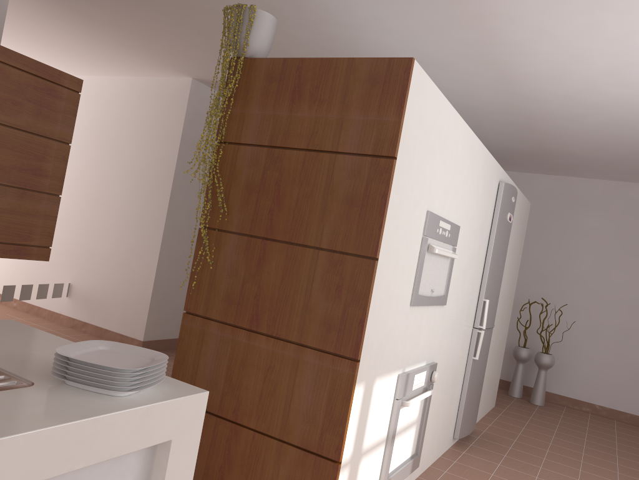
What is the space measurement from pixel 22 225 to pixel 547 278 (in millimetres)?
5255

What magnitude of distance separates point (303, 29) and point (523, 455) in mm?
3297

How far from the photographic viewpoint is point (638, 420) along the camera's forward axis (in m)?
5.69

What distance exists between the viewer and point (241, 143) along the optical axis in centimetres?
251

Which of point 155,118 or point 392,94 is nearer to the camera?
point 392,94

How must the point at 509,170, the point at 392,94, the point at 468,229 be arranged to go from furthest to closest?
1. the point at 509,170
2. the point at 468,229
3. the point at 392,94

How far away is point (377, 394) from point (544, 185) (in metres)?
4.77

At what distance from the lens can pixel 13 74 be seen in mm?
3202

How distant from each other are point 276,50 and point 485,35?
1475 mm

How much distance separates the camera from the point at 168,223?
16.4ft

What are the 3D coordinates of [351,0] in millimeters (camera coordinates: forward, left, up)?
(2877, -167, 1244)

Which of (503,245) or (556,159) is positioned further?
(556,159)

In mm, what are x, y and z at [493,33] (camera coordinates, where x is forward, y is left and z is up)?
(2960, -930, 1103)

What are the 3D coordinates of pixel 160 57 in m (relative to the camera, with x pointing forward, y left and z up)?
(4.54, 1.31, 1.49)

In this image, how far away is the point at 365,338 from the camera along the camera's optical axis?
217cm

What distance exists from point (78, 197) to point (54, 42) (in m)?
1.52

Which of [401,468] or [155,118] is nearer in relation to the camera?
[401,468]

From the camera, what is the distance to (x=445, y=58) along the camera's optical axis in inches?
135

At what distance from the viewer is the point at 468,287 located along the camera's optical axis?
3.61 m

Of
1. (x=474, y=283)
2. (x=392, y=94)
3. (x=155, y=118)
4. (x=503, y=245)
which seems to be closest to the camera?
(x=392, y=94)

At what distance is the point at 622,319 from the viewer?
19.2 feet

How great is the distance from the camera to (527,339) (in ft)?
20.5

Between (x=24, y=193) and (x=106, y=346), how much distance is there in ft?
7.90
